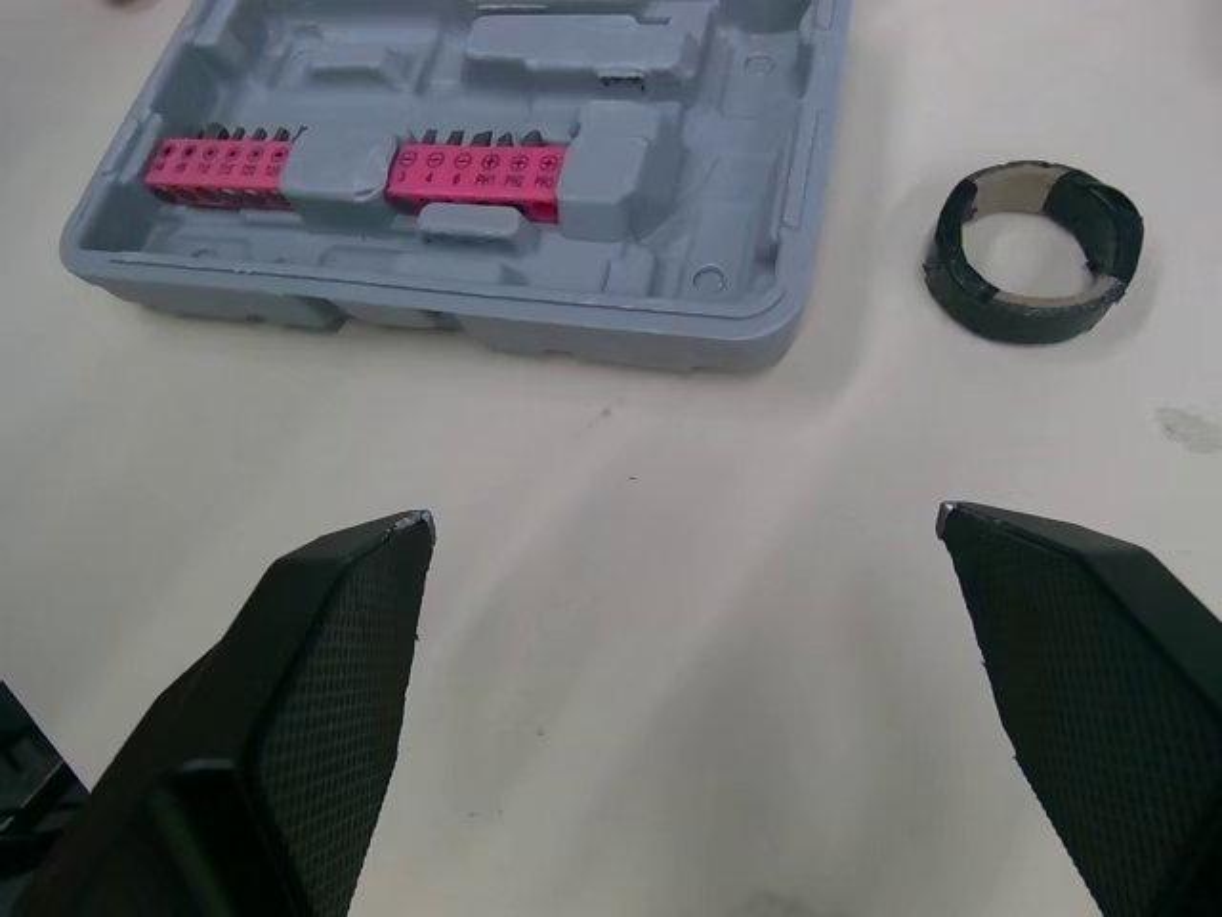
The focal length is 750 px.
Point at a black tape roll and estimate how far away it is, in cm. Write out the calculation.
Position in the image: (1100, 218)
Edge pixels: (937, 222), (1127, 286)
Size in the image = sqrt((1127 - 937)^2 + (286 - 222)^2) = 200 px
Physical size: about 4.3 cm
Depth = focal length * physical size / size in the image = 750 * 4.3 / 200 = 16.1 cm
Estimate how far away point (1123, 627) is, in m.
0.066
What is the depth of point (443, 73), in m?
0.228
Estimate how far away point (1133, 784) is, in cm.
6.5
